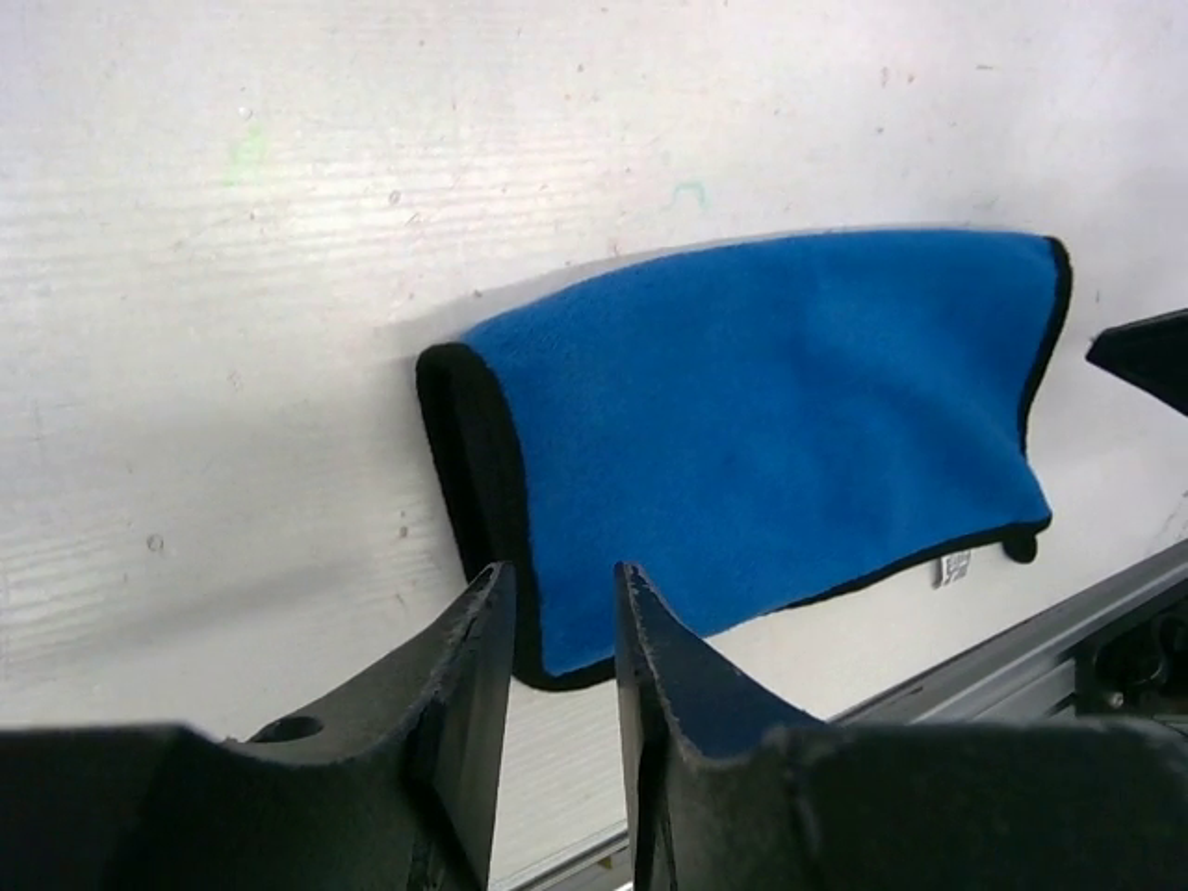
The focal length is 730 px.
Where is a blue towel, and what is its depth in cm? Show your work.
Location: (782, 422)
Edge pixels: (718, 247), (819, 599)
Size in pixels = sqrt((819 - 718)**2 + (599 - 247)**2) = 366 px
Physical size ~ 14.2 cm
Distance from the camera = focal length * physical size / size in pixels = 730 * 14.2 / 366 = 28.3 cm
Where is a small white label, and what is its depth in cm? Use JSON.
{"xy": [955, 565], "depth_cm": 34.5}
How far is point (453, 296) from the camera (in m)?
0.218
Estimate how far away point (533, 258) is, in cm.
22.8
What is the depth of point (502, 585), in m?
0.125
